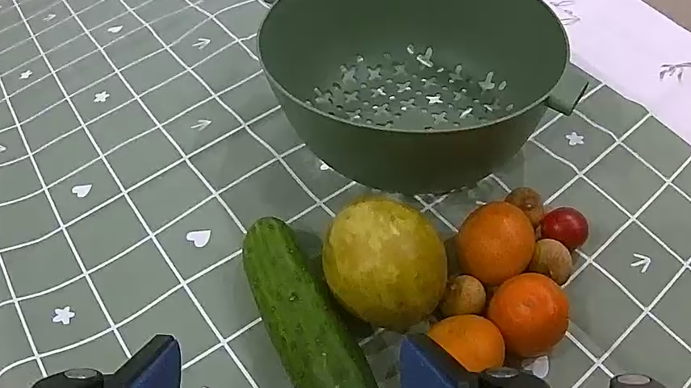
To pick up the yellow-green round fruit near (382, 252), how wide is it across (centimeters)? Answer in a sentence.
The real-world width of the yellow-green round fruit near (382, 252) is close to 6.5 cm.
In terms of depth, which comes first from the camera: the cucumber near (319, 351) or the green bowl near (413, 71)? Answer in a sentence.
Looking at the cucumber near (319, 351) and the green bowl near (413, 71), the camera sits closer to the cucumber.
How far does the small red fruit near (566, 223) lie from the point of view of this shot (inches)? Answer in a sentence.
The depth of the small red fruit near (566, 223) is 12.7 in.
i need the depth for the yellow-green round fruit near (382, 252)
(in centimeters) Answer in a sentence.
Seen from the camera, the yellow-green round fruit near (382, 252) lies at a depth of 28.4 cm.
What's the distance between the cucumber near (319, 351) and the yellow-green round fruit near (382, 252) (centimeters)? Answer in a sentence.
Taking depth into account, the cucumber near (319, 351) and the yellow-green round fruit near (382, 252) are 5.6 cm apart.
